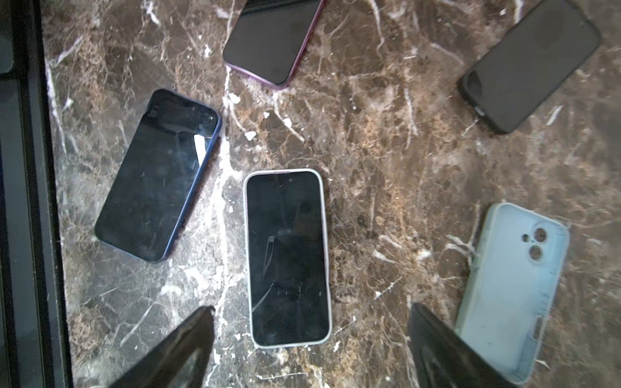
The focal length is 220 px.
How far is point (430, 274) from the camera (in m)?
0.214
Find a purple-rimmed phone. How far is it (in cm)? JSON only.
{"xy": [272, 40], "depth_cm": 21.9}
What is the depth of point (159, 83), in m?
0.218
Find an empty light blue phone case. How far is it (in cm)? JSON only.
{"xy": [514, 285], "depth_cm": 21.4}
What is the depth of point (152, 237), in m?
0.199
